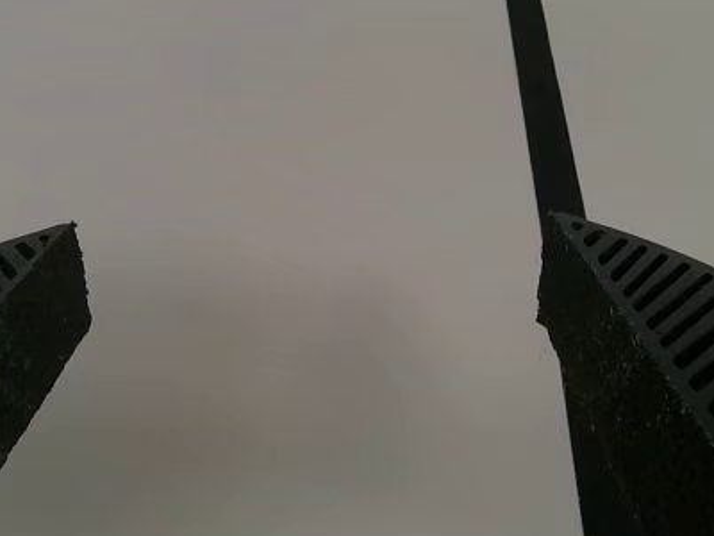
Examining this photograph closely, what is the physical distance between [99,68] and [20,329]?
1.288 feet

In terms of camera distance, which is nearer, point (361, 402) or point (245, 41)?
point (361, 402)

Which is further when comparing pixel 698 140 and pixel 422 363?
pixel 698 140

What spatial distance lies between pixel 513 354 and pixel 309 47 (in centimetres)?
25.1

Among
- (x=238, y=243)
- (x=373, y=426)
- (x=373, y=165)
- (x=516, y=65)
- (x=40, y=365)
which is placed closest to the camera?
(x=40, y=365)

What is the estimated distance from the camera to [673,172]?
0.391 metres

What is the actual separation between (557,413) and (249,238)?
0.172 m

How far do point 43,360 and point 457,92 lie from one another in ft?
1.207

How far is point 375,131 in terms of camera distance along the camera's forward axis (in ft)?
1.343

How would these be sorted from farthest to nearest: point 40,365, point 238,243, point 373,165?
point 373,165 → point 238,243 → point 40,365

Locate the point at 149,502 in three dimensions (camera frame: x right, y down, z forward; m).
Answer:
(-0.083, 0.094, 0.282)

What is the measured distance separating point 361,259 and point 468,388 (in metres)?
0.085

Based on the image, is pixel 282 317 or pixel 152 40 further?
pixel 152 40

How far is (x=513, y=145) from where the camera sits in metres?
0.403

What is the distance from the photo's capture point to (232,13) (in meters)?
0.479

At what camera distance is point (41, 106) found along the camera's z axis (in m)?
0.422

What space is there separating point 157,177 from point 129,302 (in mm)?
82

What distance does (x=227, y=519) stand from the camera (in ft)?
0.913

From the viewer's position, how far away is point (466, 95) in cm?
42.8

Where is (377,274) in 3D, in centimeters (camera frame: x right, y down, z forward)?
(1.0, 0.3, 34.9)

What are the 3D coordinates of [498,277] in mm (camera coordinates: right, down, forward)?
(70, 5, 347)

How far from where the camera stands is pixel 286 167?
392mm

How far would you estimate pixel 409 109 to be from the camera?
0.420m
